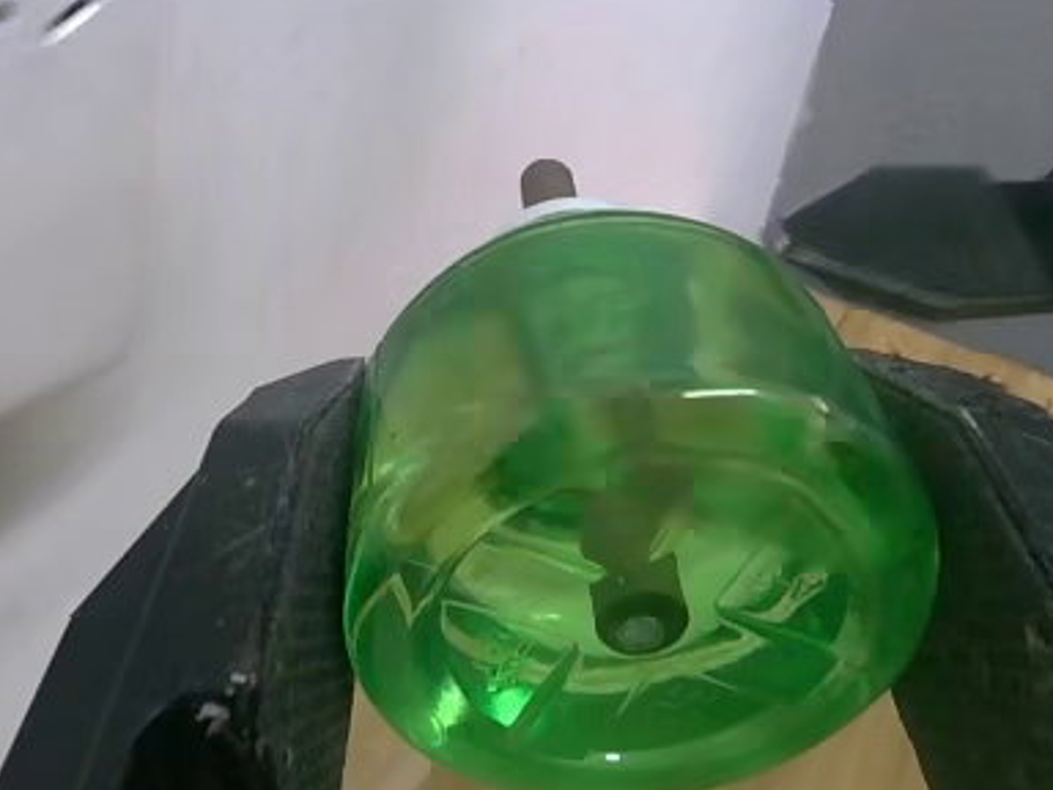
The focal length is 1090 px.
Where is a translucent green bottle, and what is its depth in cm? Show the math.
Position in the image: (643, 544)
Opposite edges: (355, 506), (928, 506)
Size in pixels = 928 - 355 = 573 px
True size ≈ 4.0 cm
Depth = focal length · true size / size in pixels = 1090 · 4.0 / 573 = 7.6 cm
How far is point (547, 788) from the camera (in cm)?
8.5
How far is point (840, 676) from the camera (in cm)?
8.2
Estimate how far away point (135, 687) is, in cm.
6.1
